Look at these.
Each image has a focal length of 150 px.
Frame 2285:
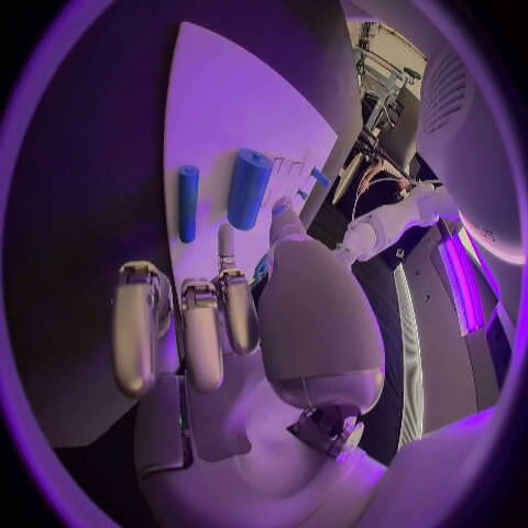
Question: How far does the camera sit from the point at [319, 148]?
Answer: Around 251 mm.

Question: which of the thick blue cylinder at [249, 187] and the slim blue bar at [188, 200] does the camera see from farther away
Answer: The thick blue cylinder.

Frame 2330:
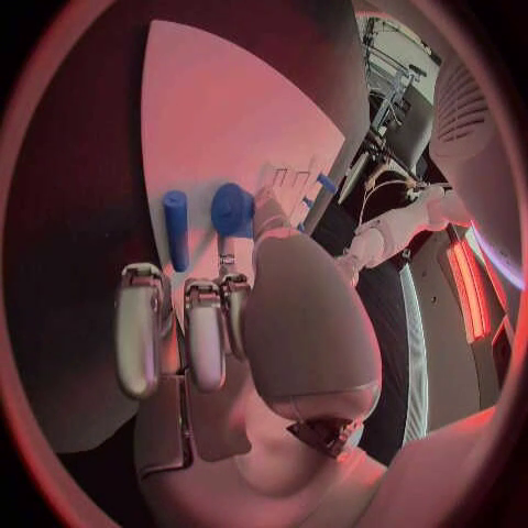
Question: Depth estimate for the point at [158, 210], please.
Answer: Around 78 mm.

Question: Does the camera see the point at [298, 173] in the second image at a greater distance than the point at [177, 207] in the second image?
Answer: Yes.

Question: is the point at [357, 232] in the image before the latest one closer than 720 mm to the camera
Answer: Yes.

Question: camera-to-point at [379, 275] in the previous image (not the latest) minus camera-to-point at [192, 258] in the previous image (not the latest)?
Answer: Around 1725 mm.

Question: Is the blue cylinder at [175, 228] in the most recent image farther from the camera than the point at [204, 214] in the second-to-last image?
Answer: No.

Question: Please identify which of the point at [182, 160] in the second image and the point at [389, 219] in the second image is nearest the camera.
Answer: The point at [182, 160] in the second image.

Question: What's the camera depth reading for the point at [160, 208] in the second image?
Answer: Around 78 mm.

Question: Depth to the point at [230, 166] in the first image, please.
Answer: Around 124 mm.

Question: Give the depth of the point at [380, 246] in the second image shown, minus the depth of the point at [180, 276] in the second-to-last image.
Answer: 183 mm.

